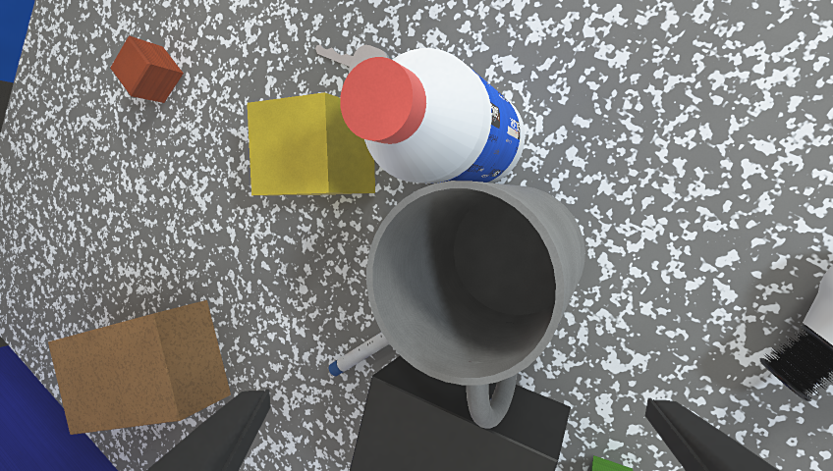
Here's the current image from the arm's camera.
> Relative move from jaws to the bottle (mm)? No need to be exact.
4 to the left, 60 up, 97 forward
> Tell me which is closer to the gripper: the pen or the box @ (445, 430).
box
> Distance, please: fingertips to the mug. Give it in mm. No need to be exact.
197
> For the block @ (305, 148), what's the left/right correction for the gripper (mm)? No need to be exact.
76 to the left
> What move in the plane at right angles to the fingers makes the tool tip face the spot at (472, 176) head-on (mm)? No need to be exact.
17 to the right, 32 up
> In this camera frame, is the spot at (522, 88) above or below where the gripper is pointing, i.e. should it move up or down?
up
